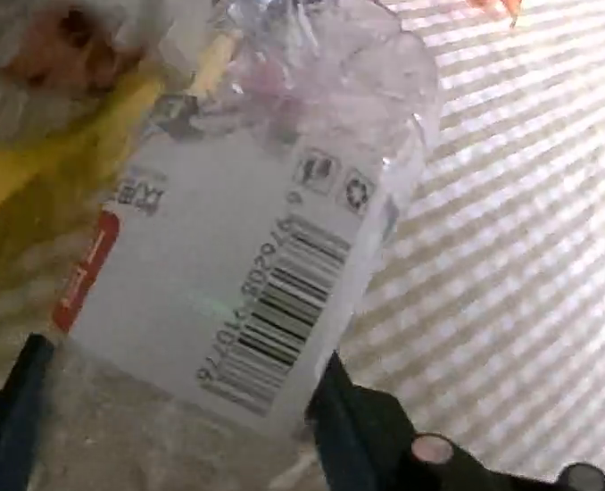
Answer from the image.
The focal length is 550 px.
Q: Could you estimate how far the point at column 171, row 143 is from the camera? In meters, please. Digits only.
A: 0.097
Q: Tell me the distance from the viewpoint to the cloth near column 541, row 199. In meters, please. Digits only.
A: 0.210
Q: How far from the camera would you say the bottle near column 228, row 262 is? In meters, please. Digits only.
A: 0.096
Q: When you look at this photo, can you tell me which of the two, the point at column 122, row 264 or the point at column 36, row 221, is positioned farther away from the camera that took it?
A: point at column 36, row 221
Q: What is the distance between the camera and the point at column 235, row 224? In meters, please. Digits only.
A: 0.097
